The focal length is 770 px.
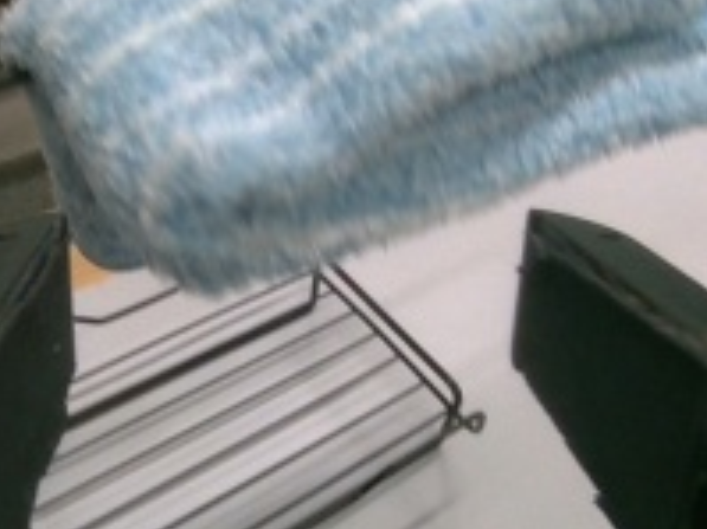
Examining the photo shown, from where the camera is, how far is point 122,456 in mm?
365

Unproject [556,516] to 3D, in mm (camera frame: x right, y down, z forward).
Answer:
(90, 115, 382)

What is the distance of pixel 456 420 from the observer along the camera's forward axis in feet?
1.335

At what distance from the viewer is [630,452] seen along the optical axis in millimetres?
88

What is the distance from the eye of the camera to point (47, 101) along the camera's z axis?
12.8cm

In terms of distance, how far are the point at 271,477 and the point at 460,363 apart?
126 millimetres

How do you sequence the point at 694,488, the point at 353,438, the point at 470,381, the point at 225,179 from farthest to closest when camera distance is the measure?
the point at 470,381
the point at 353,438
the point at 225,179
the point at 694,488

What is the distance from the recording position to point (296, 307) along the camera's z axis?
1.478 ft

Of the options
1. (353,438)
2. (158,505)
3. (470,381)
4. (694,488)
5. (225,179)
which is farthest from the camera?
(470,381)

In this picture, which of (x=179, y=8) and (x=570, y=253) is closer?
(x=570, y=253)

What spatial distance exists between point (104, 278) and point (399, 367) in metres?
0.178

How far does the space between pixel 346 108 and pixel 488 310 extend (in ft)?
1.181

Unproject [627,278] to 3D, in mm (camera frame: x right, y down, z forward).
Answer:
(28, 1, 89)

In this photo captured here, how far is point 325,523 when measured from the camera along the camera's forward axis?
1.180ft

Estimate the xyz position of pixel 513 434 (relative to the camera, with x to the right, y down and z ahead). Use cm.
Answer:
(7.7, 8.5, 41.0)

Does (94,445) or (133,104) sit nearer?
(133,104)

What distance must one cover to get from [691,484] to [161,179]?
79mm

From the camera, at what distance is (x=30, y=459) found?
81 mm

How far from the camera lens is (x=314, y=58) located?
0.127m

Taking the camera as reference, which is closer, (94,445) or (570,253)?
(570,253)

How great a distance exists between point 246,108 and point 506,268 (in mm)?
391

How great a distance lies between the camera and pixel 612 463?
0.300ft
